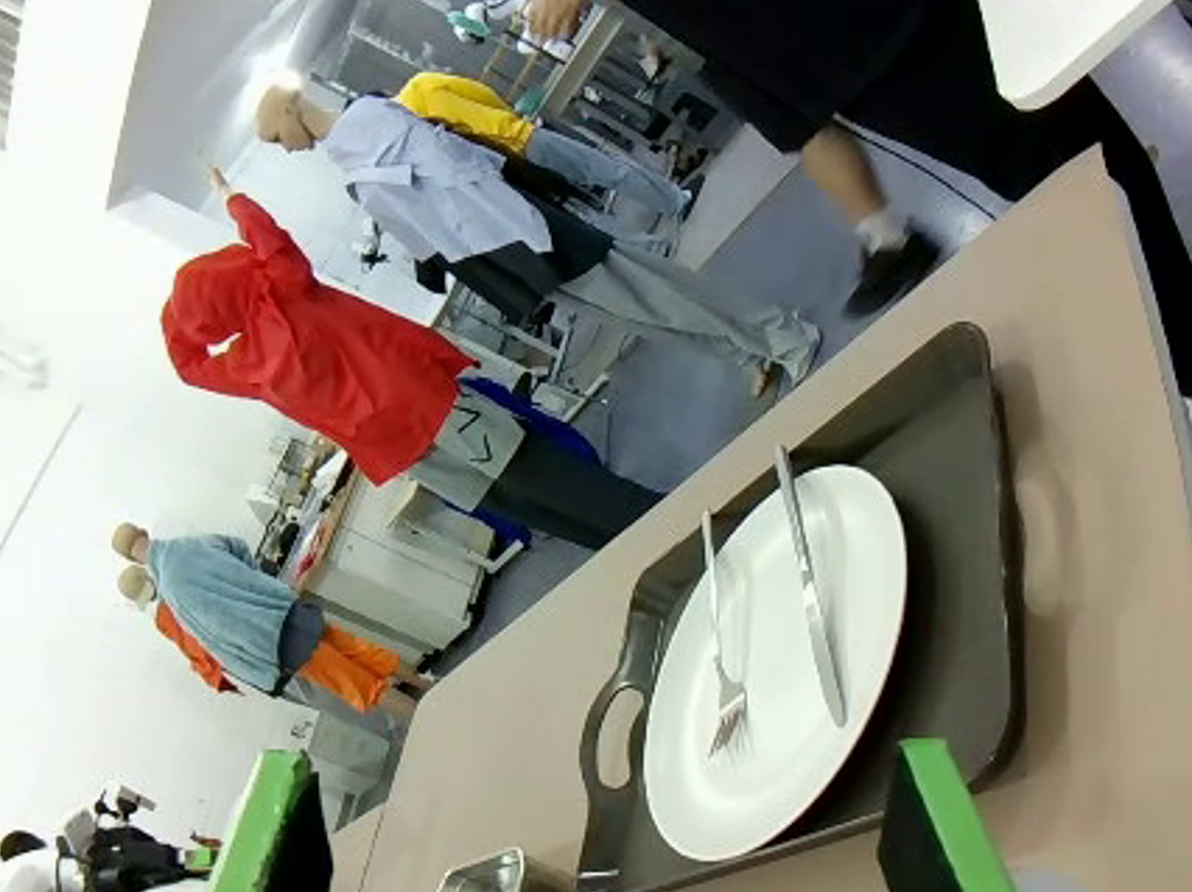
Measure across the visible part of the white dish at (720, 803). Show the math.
True span ≈ 25.6 cm
Opposite edges: (690, 858), (862, 470)
Apparent span = √((862 − 690)² + (858 − 470)²) = 424 px
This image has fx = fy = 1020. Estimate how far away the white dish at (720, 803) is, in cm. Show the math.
Distance from the camera = focal length × true span / apparent span = 1020 × 25.6 / 424 = 61.6 cm
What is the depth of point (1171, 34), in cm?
188.4
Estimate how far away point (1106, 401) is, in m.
0.47
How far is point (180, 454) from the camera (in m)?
5.21
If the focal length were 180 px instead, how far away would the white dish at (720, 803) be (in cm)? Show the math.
Distance from the camera = focal length × true span / apparent span = 180 × 25.6 / 424 = 10.9 cm
